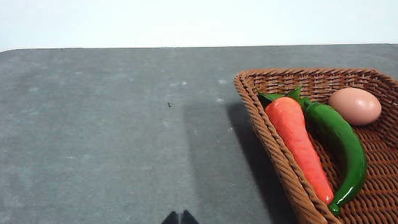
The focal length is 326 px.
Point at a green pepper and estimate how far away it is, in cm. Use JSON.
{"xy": [344, 145], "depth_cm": 32.2}
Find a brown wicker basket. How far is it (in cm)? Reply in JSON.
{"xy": [290, 185], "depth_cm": 23.4}
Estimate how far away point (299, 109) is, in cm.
35.6
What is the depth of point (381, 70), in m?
0.611
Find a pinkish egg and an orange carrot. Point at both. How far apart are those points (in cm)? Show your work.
Pinkish egg: at (355, 106), depth ≈ 38.8 cm
Orange carrot: at (301, 145), depth ≈ 31.3 cm
Gap in the image plane ≈ 10.2 cm
Depth gap = 38.8 - 31.3 = 7.5 cm
Distance = √(gap in the image plane² + depth gap²) = √(10.2² + 7.5²) = 12.7 cm
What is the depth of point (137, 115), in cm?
45.3
